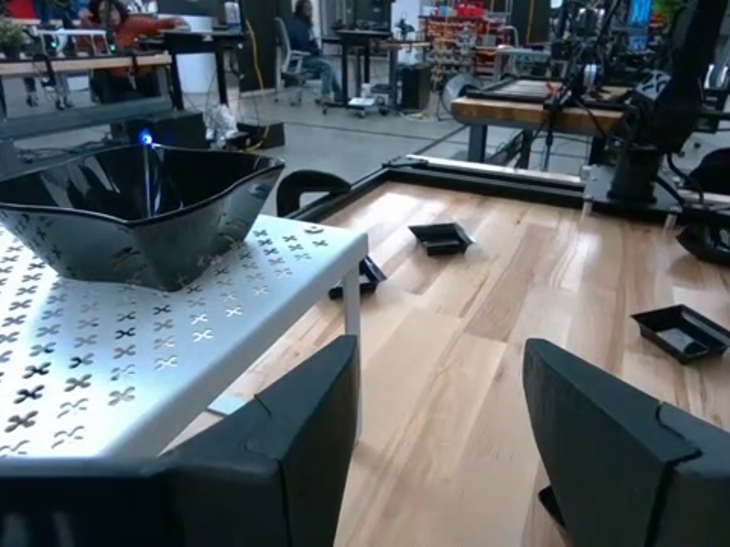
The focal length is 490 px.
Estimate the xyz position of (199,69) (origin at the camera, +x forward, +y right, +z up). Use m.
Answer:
(3.723, -1.203, 1.502)

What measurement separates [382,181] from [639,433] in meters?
0.693

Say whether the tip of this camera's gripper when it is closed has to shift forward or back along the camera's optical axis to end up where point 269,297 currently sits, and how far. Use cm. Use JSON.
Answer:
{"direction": "forward", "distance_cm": 8.3}

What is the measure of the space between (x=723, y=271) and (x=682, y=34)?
0.943 ft

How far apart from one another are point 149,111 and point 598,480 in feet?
12.358

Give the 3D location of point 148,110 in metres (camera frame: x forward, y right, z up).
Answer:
(3.360, -1.417, 1.076)

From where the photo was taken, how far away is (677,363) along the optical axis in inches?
13.08

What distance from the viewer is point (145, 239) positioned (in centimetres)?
17.9

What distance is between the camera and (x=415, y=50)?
401.2 cm

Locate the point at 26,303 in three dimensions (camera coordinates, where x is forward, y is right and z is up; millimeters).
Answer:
(191, -124, -11)

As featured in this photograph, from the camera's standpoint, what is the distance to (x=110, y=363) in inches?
6.12

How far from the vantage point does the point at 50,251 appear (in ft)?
0.644

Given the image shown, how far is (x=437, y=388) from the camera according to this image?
32.2 centimetres

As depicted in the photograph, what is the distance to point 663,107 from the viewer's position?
1.871 feet

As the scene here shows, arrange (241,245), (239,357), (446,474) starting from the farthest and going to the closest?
(446,474) > (241,245) > (239,357)

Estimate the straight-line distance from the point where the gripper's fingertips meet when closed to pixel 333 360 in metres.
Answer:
0.030

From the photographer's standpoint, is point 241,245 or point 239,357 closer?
point 239,357

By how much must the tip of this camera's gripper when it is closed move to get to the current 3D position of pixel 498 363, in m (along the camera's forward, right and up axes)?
(0.234, 0.075, -0.044)

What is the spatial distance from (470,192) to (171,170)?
1.639 ft

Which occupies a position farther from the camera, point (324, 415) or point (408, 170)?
point (408, 170)

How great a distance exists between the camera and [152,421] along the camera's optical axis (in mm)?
137

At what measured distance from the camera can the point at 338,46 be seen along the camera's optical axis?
438.7cm

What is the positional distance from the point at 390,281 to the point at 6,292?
299 millimetres

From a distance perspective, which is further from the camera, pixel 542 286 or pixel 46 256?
pixel 542 286

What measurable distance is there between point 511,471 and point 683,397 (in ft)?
0.453

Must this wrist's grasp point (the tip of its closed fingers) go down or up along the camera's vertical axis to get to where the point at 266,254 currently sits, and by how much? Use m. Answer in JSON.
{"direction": "up", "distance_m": 0.028}

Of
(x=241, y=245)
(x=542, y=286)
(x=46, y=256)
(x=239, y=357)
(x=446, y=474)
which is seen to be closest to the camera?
(x=239, y=357)
